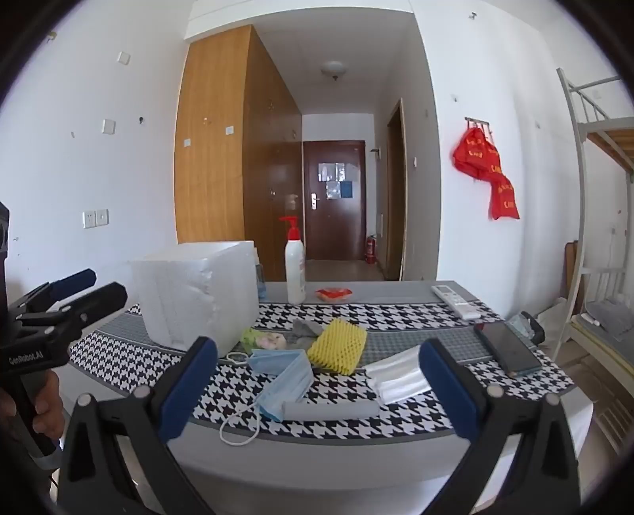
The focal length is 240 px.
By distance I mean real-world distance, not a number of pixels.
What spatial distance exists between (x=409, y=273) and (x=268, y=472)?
2.077 meters

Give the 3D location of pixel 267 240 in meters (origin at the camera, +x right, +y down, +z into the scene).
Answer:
(-0.445, -0.259, 2.107)

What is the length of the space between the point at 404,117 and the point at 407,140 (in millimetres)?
242

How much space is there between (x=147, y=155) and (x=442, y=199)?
1923 millimetres

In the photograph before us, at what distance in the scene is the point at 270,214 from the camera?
2.191m

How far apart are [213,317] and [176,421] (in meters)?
0.287

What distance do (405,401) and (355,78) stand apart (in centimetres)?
319.0

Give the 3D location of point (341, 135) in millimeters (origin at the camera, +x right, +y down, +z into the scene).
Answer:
(397, -2250, 3614)

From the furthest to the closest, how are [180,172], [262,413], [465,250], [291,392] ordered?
[180,172], [465,250], [291,392], [262,413]

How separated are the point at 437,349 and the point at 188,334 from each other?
369 millimetres

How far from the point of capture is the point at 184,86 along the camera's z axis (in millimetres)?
1303

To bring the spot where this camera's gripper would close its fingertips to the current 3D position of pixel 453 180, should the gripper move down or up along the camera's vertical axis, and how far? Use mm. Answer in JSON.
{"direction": "up", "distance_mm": 584}

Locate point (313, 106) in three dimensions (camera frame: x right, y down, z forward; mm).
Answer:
(-69, -2560, 3199)

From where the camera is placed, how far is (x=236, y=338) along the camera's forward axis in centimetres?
39.2

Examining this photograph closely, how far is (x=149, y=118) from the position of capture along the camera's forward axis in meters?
1.098

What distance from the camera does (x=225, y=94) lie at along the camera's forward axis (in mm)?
1321

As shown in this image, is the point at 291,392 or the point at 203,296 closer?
the point at 291,392

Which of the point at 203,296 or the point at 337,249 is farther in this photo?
the point at 337,249

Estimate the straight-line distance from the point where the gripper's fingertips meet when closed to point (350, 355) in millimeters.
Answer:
231

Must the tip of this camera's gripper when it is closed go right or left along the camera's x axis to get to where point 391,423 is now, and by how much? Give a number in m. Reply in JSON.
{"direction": "right", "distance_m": 0.081}

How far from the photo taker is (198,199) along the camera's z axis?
1.547 metres

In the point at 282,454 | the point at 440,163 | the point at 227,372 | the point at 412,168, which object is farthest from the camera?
the point at 412,168

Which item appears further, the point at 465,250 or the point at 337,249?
the point at 337,249

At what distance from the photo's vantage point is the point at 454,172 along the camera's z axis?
1.243m

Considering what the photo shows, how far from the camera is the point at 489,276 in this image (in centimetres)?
138.4

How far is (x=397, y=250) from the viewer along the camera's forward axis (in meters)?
2.901

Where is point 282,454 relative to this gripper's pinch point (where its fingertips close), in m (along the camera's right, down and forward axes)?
(-0.036, 0.148, 0.059)
